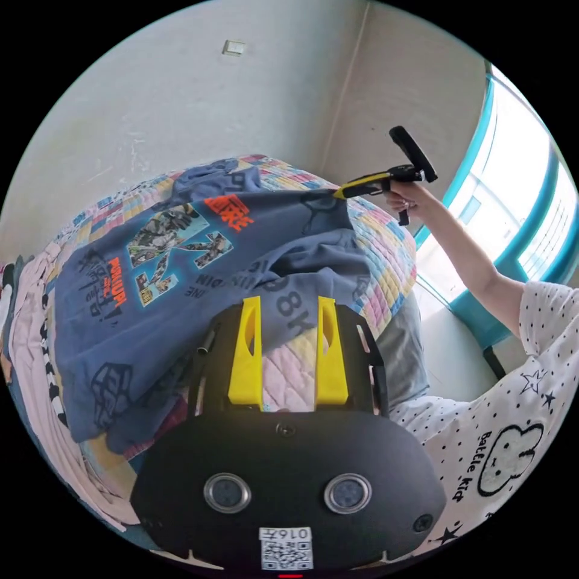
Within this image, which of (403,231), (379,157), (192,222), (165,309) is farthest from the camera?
(379,157)

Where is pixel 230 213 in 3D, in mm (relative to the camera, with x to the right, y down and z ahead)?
(-117, -154, 290)

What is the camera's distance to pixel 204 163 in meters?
0.546

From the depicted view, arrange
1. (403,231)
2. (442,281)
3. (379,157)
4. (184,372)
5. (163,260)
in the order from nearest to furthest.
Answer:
(184,372) < (163,260) < (403,231) < (379,157) < (442,281)

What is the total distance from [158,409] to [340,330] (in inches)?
7.72

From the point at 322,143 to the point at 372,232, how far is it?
1113 mm

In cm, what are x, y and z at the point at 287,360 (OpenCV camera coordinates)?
(-0.6, 7.5, 18.4)

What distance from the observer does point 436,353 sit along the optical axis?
902 mm

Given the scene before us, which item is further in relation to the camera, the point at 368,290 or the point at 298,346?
the point at 368,290

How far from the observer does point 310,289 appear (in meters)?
0.205

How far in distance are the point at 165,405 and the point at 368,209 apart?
1.997 feet

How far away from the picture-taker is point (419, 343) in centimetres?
32.8

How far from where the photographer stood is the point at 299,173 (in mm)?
560

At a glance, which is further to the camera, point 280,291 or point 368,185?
point 368,185

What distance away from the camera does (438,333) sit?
1.001 meters

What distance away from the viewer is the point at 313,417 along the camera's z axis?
0.049 metres

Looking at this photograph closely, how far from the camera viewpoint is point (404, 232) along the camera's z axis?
0.423 meters

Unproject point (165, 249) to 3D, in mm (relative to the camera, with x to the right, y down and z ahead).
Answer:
(-218, -77, 238)

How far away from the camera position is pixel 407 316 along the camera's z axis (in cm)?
33.9

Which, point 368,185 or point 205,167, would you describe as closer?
point 368,185

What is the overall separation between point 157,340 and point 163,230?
0.230 metres

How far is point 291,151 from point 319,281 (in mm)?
1069

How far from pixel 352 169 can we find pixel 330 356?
140.6 cm
